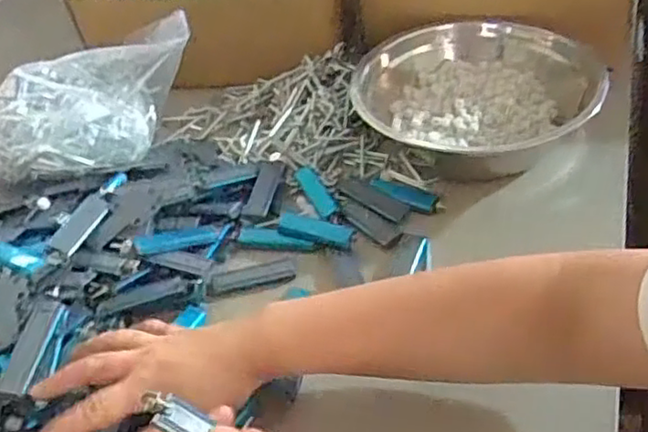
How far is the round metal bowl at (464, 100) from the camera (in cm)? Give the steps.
Edges: (349, 93), (608, 93)
Actual size ≈ 27.5 cm
Size in the image = 608 - 349 = 259 px
Focal length ≈ 660 px
Distance from the camera = focal length · actual size / size in the image = 660 · 27.5 / 259 = 70.1 cm
